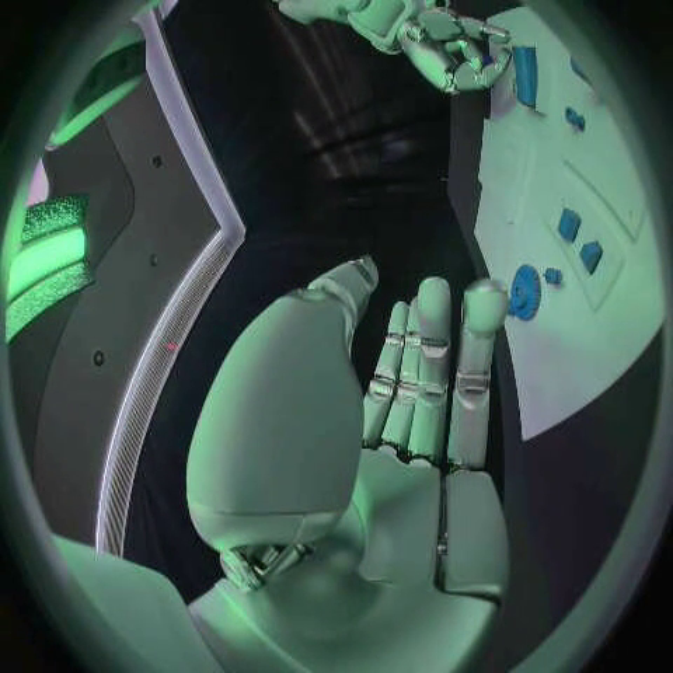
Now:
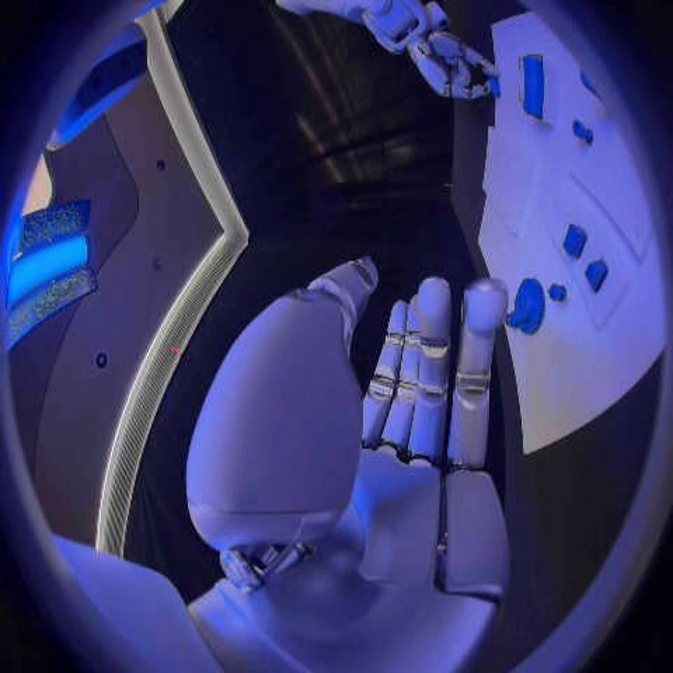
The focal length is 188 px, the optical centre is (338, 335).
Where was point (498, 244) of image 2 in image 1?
[494, 234]
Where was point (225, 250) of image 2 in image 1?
[221, 246]
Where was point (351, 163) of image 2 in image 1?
[347, 157]
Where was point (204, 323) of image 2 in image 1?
[201, 320]
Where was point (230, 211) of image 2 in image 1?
[227, 207]
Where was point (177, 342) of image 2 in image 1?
[174, 339]
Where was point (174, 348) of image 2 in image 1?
[171, 345]
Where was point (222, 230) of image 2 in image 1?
[219, 226]
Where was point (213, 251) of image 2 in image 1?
[211, 248]
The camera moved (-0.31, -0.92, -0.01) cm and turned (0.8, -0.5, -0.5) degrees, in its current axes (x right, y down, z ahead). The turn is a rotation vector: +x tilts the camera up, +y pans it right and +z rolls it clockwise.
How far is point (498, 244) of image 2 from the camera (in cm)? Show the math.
Same point in image 1: (494, 234)
Lens distortion: too large to triangulate
Depth ≈ 26.5 cm
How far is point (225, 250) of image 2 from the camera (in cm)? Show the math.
Same point in image 1: (221, 246)
Lens distortion: too large to triangulate
Depth ≈ 137.6 cm
